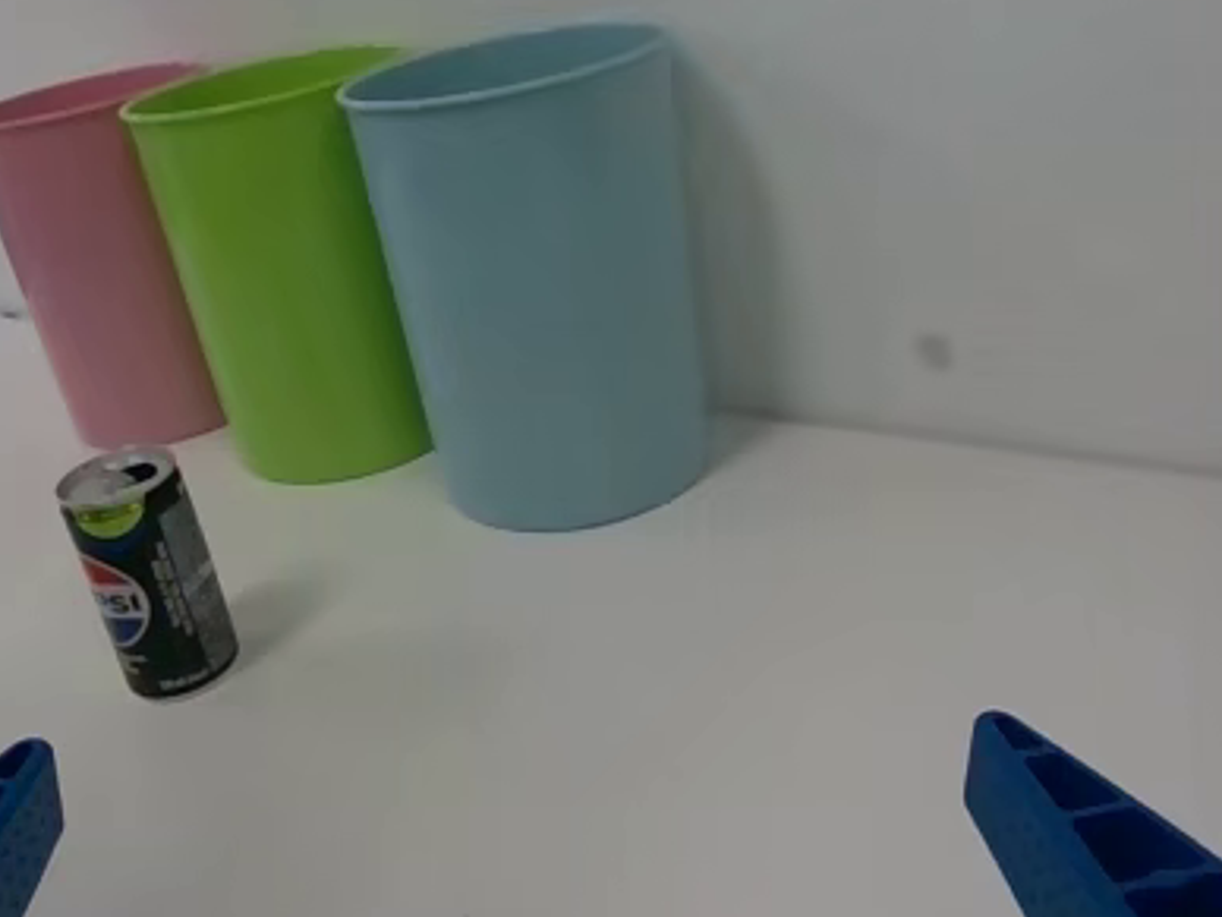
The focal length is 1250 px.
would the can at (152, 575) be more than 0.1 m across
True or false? False.
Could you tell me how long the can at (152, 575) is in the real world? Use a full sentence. Measured end to end, the can at (152, 575) is approximately 0.113 m.
